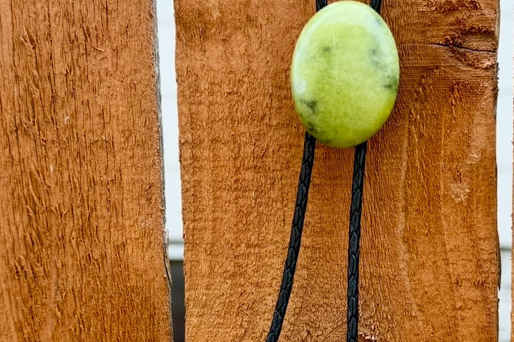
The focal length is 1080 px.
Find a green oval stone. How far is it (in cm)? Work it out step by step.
Pixel: (345, 74)
Endpoints: (340, 146), (350, 1)
Apparent size = √((350 - 340)² + (146 - 1)²) = 145 px
Physical size ≈ 4.2 cm
Distance = focal length × physical size / apparent size = 1080 × 4.2 / 145 = 31.3 cm
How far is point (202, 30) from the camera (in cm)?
34.1
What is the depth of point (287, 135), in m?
0.341
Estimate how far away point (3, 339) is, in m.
0.359
